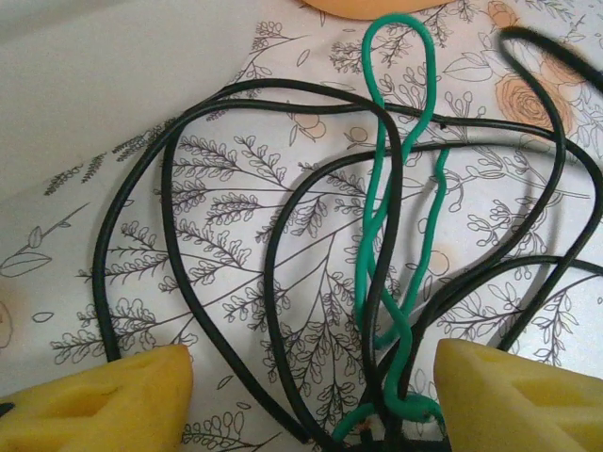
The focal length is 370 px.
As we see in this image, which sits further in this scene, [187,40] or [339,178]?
[339,178]

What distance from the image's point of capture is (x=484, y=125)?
150mm

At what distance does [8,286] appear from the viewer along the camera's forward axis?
9.7cm

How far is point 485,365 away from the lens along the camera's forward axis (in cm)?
7.5

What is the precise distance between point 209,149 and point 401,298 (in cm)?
8.0

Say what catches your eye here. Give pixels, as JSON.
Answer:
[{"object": "green-teal cable", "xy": [377, 217]}]

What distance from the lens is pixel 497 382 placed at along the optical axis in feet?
0.224

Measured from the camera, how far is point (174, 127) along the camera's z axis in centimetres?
12.1

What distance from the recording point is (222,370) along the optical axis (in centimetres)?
10.0

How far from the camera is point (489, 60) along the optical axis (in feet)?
0.555

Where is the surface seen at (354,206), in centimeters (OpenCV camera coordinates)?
(1.7, -0.7, 12.7)

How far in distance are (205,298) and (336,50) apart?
0.113 m

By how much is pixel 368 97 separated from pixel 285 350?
0.332 feet

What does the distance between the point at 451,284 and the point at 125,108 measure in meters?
0.111

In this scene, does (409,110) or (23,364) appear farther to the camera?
(409,110)

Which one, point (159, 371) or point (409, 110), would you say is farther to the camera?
point (409, 110)

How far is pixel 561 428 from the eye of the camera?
58 mm

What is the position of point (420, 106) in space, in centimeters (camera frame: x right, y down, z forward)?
(4.8, -4.9, 15.0)
